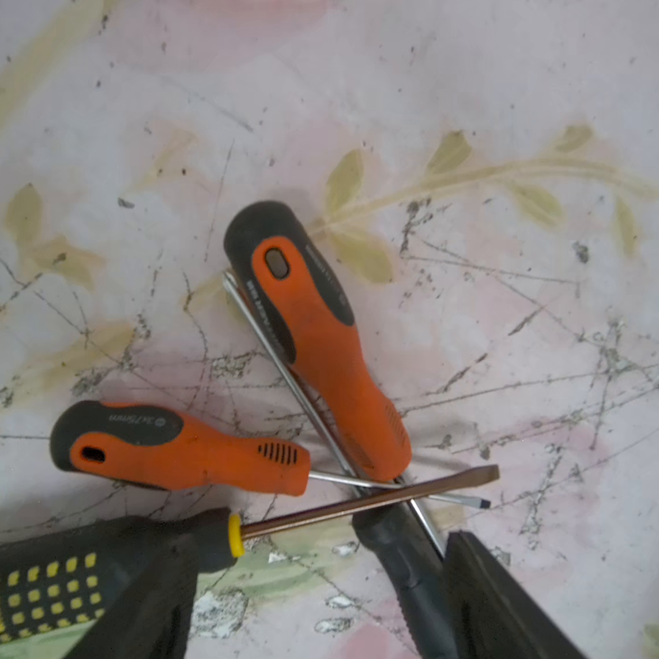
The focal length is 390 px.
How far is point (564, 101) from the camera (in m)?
0.165
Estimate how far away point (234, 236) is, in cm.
12.1
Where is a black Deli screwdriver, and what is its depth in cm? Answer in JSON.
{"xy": [403, 570], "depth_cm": 14.4}
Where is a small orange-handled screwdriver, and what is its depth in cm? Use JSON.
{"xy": [182, 449], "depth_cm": 12.6}
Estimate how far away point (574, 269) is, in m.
0.169
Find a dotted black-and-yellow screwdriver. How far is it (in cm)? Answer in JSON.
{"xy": [27, 592], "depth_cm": 11.7}
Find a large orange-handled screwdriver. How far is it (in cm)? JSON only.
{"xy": [325, 335], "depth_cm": 12.6}
